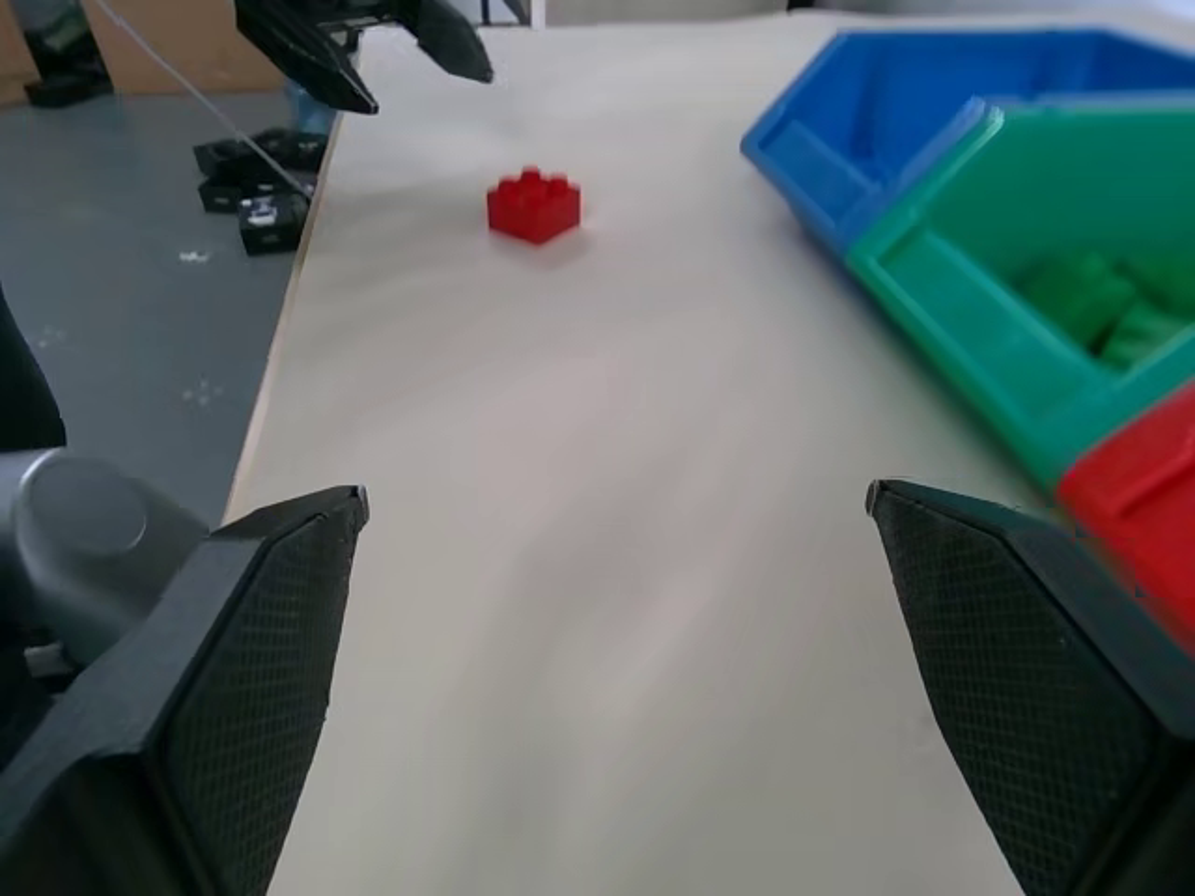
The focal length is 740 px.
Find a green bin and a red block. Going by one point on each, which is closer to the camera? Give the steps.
Green bin: at (1035, 266), depth ≈ 27.5 cm
Red block: at (533, 206), depth ≈ 33.0 cm
Depths: 27.5 < 33.0
Answer: green bin
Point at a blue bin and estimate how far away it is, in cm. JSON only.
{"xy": [885, 101], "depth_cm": 35.0}
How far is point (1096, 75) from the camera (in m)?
0.346
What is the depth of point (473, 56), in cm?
36.6
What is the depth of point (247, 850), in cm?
6.4
